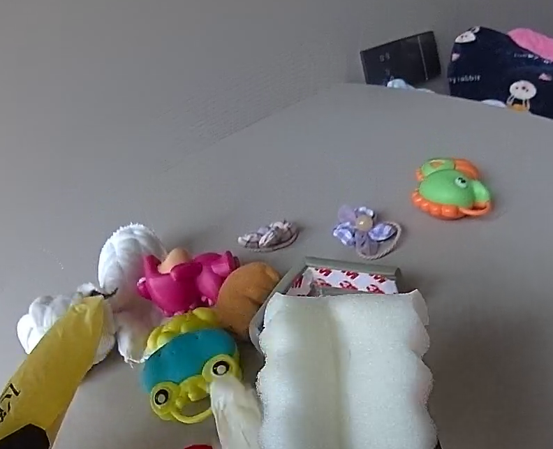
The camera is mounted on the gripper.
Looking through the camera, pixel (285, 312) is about 12 cm away.
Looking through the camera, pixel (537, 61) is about 54 cm away.
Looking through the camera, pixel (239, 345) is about 23 cm away.
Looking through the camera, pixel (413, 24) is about 65 cm away.
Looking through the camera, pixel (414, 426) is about 9 cm away.
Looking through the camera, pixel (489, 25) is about 75 cm away.
